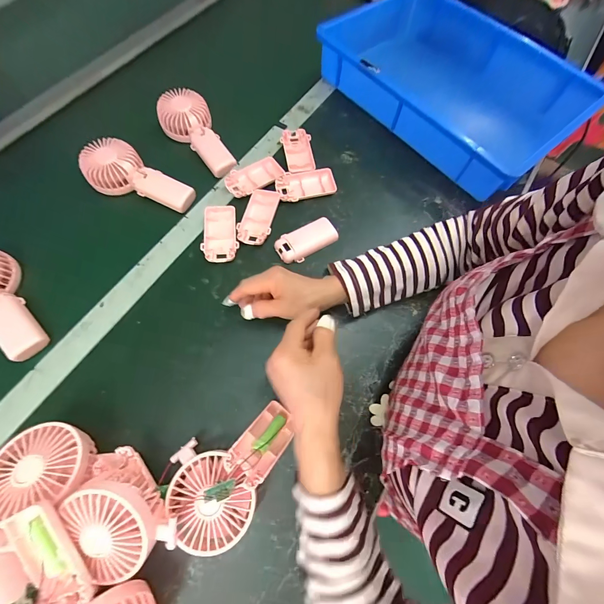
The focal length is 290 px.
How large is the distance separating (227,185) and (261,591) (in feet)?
1.732

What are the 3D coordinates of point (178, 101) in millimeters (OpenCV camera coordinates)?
(-222, -361, 531)

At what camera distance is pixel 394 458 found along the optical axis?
0.246 meters

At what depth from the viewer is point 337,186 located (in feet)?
1.634

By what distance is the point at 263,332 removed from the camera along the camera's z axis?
15.93 inches

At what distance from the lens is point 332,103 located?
0.589 m

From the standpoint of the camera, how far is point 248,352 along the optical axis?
0.395m

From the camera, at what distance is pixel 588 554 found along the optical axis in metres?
0.113

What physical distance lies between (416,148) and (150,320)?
0.532m

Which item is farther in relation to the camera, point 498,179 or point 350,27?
point 350,27

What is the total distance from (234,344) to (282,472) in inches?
6.61

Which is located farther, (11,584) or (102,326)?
(102,326)

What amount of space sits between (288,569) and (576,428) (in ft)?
1.067

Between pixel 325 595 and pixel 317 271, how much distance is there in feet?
1.153

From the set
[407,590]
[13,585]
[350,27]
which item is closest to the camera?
[13,585]

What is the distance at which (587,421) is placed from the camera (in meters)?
0.127

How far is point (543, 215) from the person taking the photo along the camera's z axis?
0.840 feet

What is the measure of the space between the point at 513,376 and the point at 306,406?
0.507 ft

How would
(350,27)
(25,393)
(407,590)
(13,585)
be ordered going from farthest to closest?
1. (350,27)
2. (407,590)
3. (25,393)
4. (13,585)

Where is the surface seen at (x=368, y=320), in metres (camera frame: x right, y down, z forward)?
(0.093, 0.025, 0.414)

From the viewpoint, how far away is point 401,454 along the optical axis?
0.236 meters

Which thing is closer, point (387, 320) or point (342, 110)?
point (387, 320)

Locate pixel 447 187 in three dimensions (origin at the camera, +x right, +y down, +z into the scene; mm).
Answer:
(250, -196, 506)
